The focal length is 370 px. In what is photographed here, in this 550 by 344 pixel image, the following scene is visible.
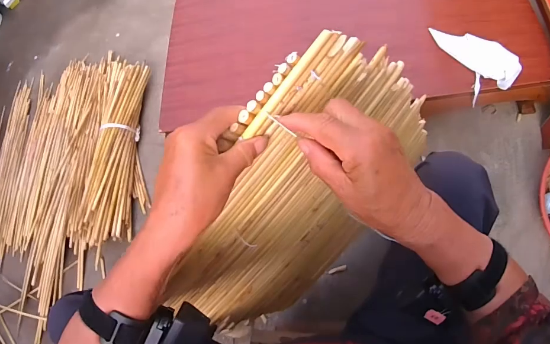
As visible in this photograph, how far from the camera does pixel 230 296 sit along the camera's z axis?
54.2 cm

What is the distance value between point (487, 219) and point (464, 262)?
0.599 feet

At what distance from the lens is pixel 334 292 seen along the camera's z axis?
774 millimetres

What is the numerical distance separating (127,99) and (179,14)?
0.957 feet

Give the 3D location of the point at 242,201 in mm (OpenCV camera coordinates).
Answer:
(-34, 31, 379)

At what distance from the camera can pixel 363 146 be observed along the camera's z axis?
255mm

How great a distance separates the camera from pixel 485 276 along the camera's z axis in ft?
0.879

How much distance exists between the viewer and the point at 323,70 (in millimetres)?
309

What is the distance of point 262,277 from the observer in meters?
0.562

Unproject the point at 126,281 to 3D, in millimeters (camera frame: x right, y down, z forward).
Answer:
(-112, 88, 257)

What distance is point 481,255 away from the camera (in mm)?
271

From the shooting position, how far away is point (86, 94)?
1.012 meters

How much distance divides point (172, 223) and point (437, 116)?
764 millimetres

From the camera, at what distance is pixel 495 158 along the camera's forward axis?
0.772m

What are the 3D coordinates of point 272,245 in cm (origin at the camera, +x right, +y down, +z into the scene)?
(-0.3, 10.1, 49.9)
